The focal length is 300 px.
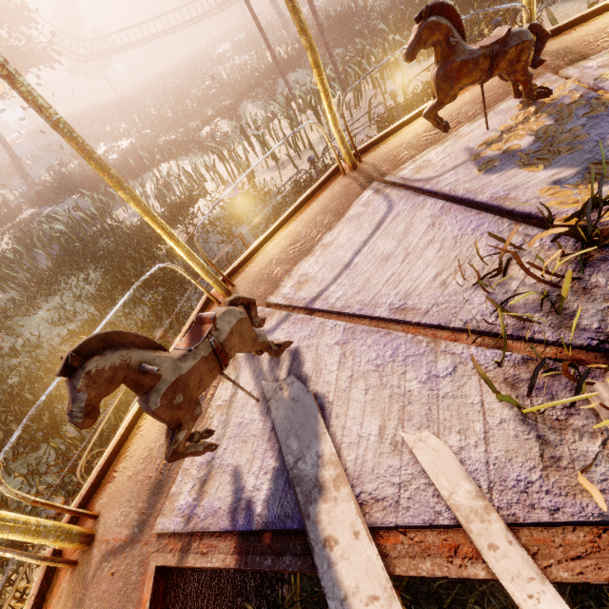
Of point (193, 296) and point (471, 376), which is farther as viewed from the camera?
point (193, 296)

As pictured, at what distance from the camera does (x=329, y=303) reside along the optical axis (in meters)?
2.22

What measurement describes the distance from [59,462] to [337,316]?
457 centimetres

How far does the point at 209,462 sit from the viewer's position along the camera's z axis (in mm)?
1822

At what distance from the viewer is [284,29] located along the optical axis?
87.6 ft

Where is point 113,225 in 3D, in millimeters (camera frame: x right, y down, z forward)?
(-6598, -2715, 10531)

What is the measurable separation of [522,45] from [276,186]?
572 centimetres

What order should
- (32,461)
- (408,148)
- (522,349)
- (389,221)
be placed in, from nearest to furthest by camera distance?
1. (522,349)
2. (389,221)
3. (408,148)
4. (32,461)

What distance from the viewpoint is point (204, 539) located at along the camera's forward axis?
5.17 ft

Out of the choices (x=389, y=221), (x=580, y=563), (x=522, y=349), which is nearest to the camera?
(x=580, y=563)

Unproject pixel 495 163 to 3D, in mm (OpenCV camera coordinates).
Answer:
(1453, -1076, 2318)

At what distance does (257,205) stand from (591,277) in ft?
23.3

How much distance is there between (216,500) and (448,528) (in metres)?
1.16

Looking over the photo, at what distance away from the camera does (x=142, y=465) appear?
6.48 feet

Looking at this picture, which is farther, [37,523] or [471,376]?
[37,523]

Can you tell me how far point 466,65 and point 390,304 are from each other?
6.16 ft

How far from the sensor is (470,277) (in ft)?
5.79

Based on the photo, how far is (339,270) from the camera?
242 centimetres

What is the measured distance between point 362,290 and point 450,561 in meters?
1.47

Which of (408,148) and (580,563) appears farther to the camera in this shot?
(408,148)

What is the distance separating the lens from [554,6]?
6.99m

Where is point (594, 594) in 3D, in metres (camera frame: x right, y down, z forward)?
(1.63, 1.63, 1.71)

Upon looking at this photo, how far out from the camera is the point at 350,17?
18484 millimetres
